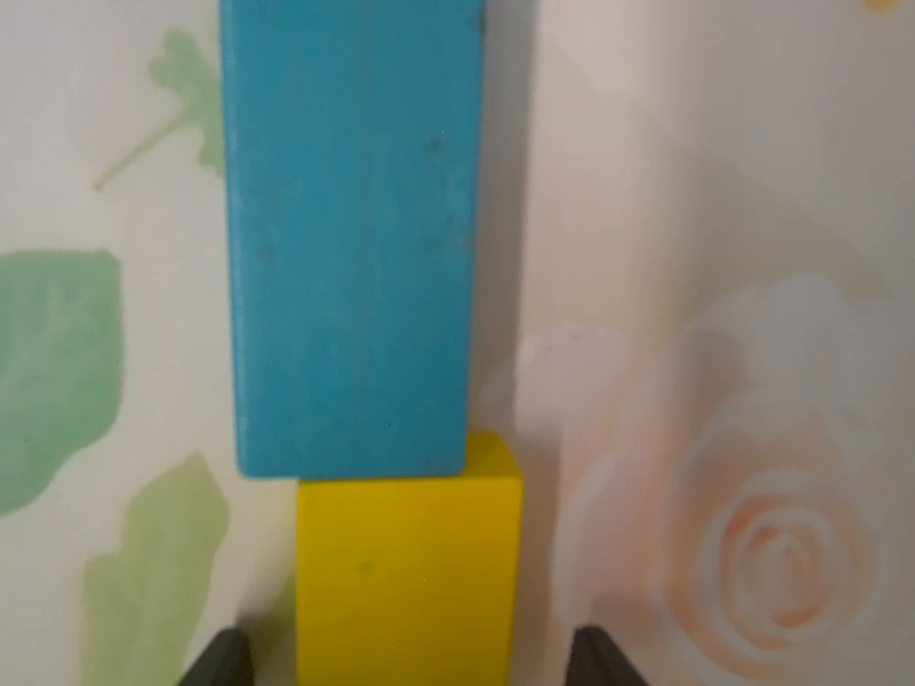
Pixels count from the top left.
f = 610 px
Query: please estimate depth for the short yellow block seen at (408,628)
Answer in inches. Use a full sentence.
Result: Looking through the camera, the short yellow block seen at (408,628) is about 3.2 inches away.
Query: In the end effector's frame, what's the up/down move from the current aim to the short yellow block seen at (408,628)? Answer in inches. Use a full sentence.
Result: In the wrist view, the vertical jog that puts the tool tip in line with the short yellow block seen at (408,628) is 0.5 inches up.
